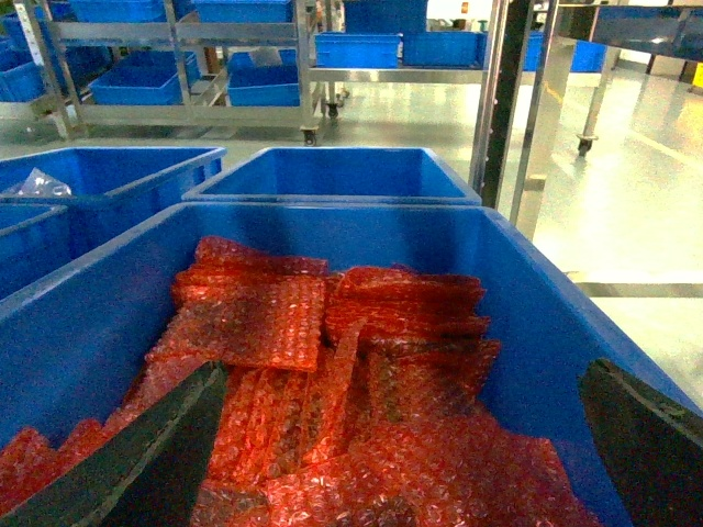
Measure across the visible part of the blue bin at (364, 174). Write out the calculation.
Actual span ≈ 34.5 cm
Edges: (221, 173), (458, 176)
Span in the image = √((458 - 221)² + (176 - 173)²) = 237 px
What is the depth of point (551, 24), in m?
0.620
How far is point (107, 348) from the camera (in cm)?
33.0
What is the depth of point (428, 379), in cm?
36.7
